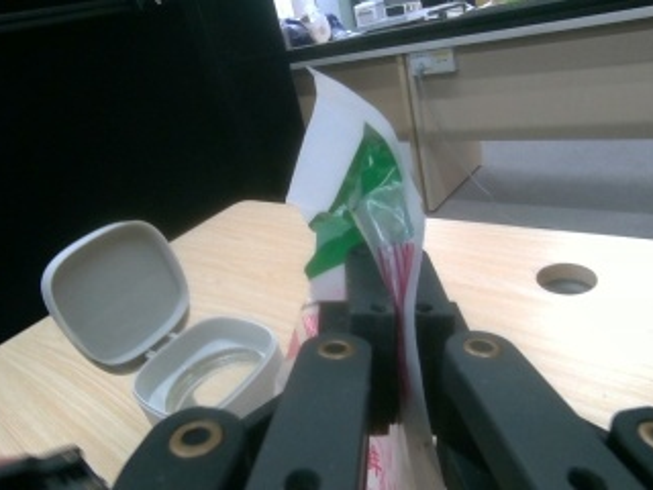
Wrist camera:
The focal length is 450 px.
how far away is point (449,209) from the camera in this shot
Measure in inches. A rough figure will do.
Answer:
Approximately 78 inches.
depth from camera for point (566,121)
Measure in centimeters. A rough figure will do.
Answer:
Approximately 150 centimeters.
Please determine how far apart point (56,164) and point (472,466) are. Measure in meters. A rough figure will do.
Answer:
Approximately 1.26 meters.
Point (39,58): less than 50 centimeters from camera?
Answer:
No.
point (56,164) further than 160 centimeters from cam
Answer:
No.
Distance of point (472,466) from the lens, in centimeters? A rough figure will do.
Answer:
Approximately 7 centimeters.
